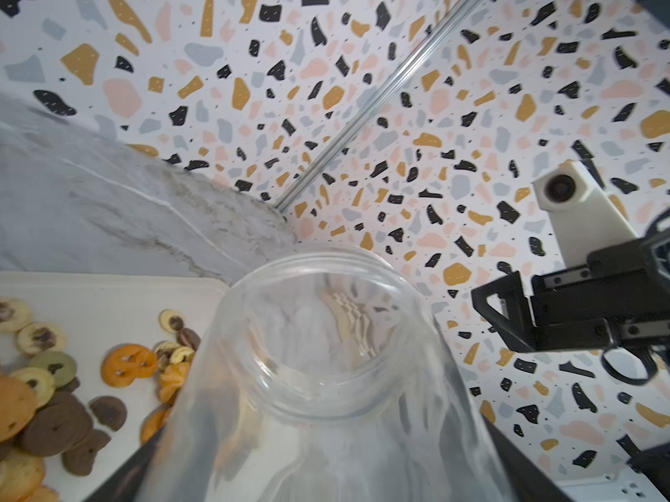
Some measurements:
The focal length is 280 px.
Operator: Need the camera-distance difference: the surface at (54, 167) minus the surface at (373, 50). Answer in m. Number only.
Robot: -0.329
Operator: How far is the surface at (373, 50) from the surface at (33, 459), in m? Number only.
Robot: 0.822
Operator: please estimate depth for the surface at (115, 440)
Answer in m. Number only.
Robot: 0.231
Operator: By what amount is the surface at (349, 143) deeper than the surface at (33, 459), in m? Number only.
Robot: 0.684
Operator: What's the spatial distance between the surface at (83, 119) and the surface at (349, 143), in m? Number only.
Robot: 0.614
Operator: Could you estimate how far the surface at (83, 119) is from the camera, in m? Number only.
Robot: 0.451
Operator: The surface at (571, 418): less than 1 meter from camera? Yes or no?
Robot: yes
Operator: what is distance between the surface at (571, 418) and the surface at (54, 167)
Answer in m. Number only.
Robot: 1.002
